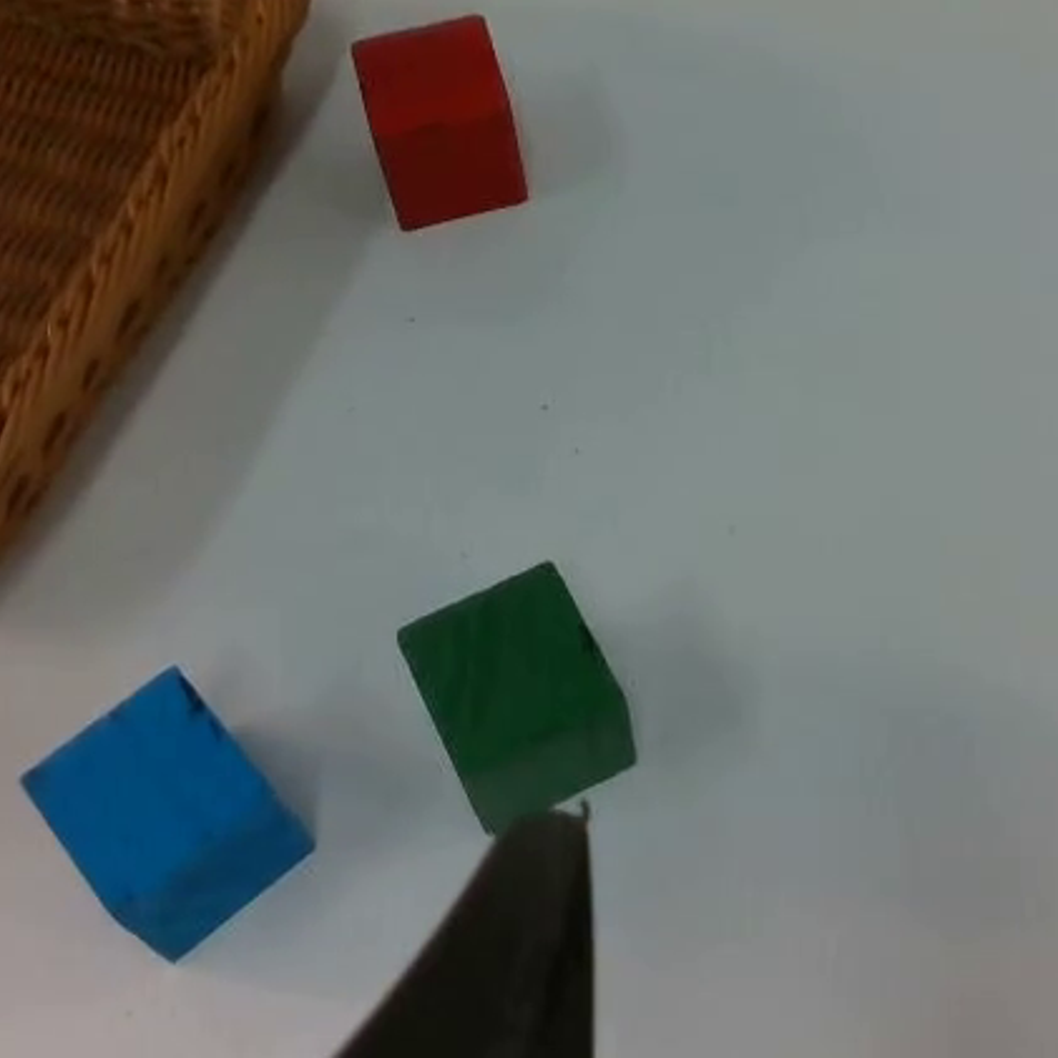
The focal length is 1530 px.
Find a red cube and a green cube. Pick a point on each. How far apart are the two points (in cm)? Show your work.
Red cube: at (436, 121), depth ≈ 52.1 cm
Green cube: at (516, 694), depth ≈ 41.0 cm
Difference in the image plane ≈ 18.4 cm
Depth difference = 52.1 − 41.0 = 11.1 cm
Total distance = √(difference in the image plane² + depth difference²) = √(18.4² + 11.1²) = 21.5 cm
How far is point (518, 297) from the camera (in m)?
0.544
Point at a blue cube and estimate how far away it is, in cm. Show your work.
Position in the image: (167, 807)
Opposite edges: (92, 725), (241, 909)
Apparent size = √((241 − 92)² + (909 − 725)²) = 237 px
True size ≈ 6.7 cm
Distance from the camera = focal length × true size / apparent size = 1530 × 6.7 / 237 = 43.3 cm
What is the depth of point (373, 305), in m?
0.546
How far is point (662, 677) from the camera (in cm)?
46.5
